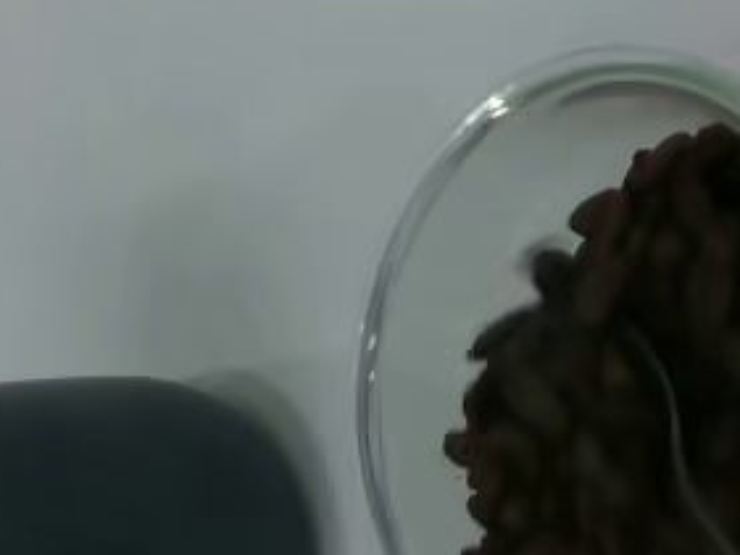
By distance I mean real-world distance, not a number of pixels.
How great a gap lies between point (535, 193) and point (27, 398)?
0.475 ft

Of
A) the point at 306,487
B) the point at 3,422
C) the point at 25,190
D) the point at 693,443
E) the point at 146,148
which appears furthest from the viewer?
the point at 25,190

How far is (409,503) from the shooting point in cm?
24.7

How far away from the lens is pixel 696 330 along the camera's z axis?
21.9 centimetres

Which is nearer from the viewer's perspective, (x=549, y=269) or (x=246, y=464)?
(x=549, y=269)

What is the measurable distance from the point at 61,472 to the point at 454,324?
0.363 feet

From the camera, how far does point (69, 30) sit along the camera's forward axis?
1.521ft

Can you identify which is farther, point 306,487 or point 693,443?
point 306,487

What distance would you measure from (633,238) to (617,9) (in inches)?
3.81

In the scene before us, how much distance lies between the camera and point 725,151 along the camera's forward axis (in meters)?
0.22

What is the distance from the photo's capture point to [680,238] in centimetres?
22.3

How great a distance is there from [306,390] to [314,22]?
86 millimetres

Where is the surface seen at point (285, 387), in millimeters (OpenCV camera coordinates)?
(-20, 26, 378)

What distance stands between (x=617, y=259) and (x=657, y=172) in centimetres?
1.3

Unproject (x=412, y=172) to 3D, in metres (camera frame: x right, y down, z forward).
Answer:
(0.009, -0.023, 0.352)

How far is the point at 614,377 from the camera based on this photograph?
226mm

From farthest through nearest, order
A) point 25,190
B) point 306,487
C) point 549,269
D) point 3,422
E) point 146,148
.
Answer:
point 25,190 → point 146,148 → point 306,487 → point 3,422 → point 549,269

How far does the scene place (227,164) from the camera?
40.2 centimetres

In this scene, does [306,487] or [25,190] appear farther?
[25,190]

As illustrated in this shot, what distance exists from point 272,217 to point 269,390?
0.138 ft

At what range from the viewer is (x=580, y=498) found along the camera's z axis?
8.92 inches

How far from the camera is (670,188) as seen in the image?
0.23 meters

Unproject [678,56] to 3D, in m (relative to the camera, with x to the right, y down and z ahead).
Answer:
(0.056, -0.040, 0.302)
